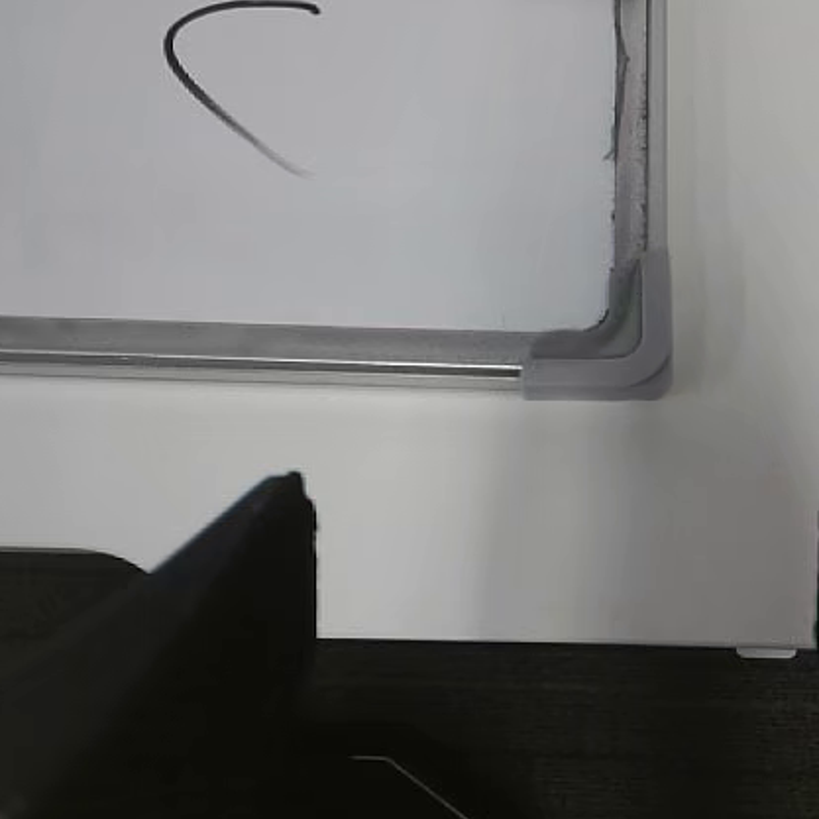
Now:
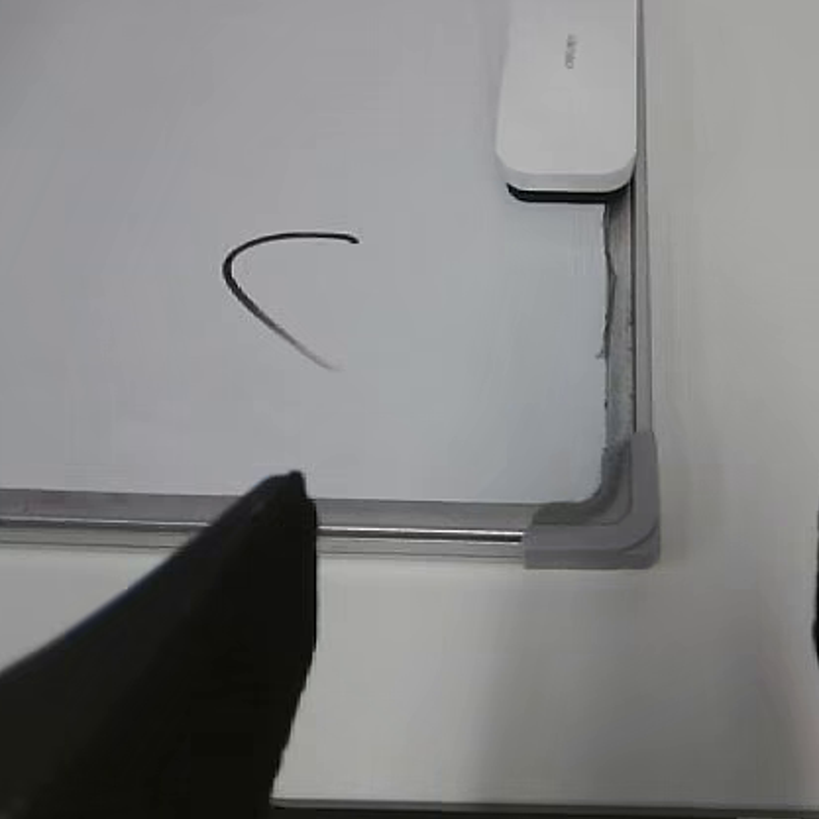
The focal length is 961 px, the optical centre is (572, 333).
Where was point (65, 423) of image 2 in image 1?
[1, 236]
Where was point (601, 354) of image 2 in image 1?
[609, 155]
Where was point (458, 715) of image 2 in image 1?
[456, 557]
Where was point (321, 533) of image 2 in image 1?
[297, 365]
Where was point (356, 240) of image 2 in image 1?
[318, 10]
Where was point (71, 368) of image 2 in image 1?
[0, 171]
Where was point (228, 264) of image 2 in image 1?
[170, 41]
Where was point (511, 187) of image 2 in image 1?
out of view
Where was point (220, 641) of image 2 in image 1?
on the gripper
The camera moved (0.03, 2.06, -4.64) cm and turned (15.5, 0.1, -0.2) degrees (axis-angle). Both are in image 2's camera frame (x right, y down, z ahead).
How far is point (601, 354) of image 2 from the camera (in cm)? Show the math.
Match in image 1: (609, 155)
Lens distortion: small
Without the rotation = (609, 155) rotated by (-15.5, -0.1, 0.2) degrees = (607, 417)
Disparity in y = 417 - 354 = 63 px
Pixels from centre = 417 - 333 = 84 px
Depth = (focal length · move down - pixels from centre · move ahead) / disparity = (961 · 2.06 - 84 · (-4.64)) / 63 = (1979.66 - (-389.76)) / 63 = 2369.42 / 63 = 37.6 cm
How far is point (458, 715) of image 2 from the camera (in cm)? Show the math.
Match in image 1: (456, 557)
Lens distortion: small
Without the rotation = (456, 557) rotated by (-15.5, -0.1, 0.2) degrees = (440, 857)
Disparity in y = 857 - 715 = 142 px
Pixels from centre = 857 - 333 = 524 px
Depth = (focal length · move down - pixels from centre · move ahead) / disparity = (961 · 2.06 - 524 · (-4.64)) / 142 = (1979.66 - (-2431.36)) / 142 = 4411.02 / 142 = 31.1 cm
